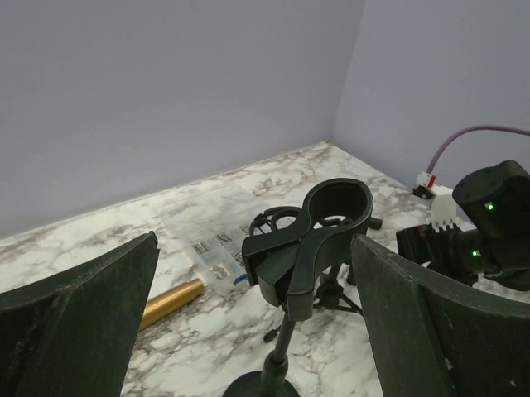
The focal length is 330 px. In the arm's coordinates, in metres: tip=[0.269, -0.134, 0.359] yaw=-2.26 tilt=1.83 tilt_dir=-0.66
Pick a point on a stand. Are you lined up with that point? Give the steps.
Stand: at (267, 382)
Spot straight below the gripper: below the picture
Error right in the picture ≈ 0.034 m
Error up in the picture ≈ 0.046 m
Picture right, in the arm's axes = (cos(yaw), sin(yaw)) = (cos(-2.26), sin(-2.26)) = (-0.636, -0.772)
Picture up, in the arm's axes = (-sin(yaw), cos(yaw)) = (0.772, -0.636)
Move = error right · picture right + error up · picture up = 0.034 · (-0.636, -0.772) + 0.046 · (0.772, -0.636) = (0.014, -0.056) m
Goal = tip + move = (0.269, -0.134) + (0.014, -0.056) = (0.283, -0.190) m
Length of the move = √(0.014² + (-0.056)²) = 0.058 m
Lined up (within 0.02 m)? 0.058 ≥ 0.02, so no
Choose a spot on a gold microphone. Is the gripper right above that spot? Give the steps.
Gold microphone: at (170, 301)
Spot straight below the gripper: below the picture
Error right in the picture ≈ -0.103 m
Error up in the picture ≈ 0.199 m
Picture right, in the arm's axes = (cos(yaw), sin(yaw)) = (cos(-2.26), sin(-2.26)) = (-0.636, -0.772)
Picture up, in the arm's axes = (-sin(yaw), cos(yaw)) = (0.772, -0.636)
Move = error right · picture right + error up · picture up = -0.103 · (-0.636, -0.772) + 0.199 · (0.772, -0.636) = (0.219, -0.047) m
Goal = tip + move = (0.269, -0.134) + (0.219, -0.047) = (0.488, -0.181) m
Length of the move = √(0.219² + (-0.047)²) = 0.224 m
Lined up (within 0.02 m)? 0.224 ≥ 0.02, so no
